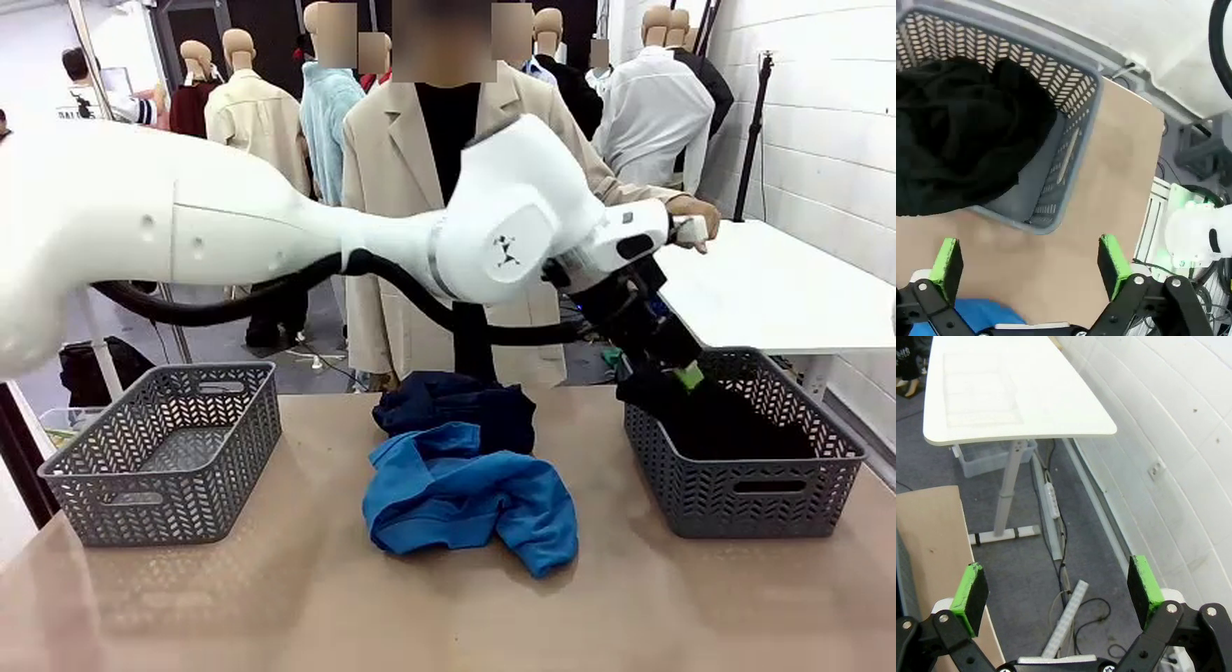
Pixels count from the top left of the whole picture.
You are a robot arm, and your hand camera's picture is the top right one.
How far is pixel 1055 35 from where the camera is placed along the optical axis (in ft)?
5.197

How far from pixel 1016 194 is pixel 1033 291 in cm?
15.1

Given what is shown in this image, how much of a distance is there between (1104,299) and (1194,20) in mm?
1456

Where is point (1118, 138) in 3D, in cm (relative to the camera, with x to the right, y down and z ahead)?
(10.0, -5.5, 45.9)

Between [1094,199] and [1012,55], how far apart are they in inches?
10.21

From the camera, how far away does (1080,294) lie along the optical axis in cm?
37.6

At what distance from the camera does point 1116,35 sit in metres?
1.476

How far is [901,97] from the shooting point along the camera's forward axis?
256 millimetres

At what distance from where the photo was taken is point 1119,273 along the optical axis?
10.8 centimetres

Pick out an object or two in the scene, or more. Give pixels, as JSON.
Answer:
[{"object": "grey basket", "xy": [1059, 151]}]

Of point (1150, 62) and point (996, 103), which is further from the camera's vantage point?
point (1150, 62)

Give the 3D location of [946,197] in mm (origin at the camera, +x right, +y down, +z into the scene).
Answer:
(-110, 28, 220)

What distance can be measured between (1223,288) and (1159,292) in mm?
808

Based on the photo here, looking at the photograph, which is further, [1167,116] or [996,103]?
[1167,116]

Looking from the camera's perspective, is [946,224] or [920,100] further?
[946,224]

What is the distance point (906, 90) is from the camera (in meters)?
0.259

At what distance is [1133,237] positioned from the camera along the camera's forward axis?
0.425m

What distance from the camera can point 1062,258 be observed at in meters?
0.381
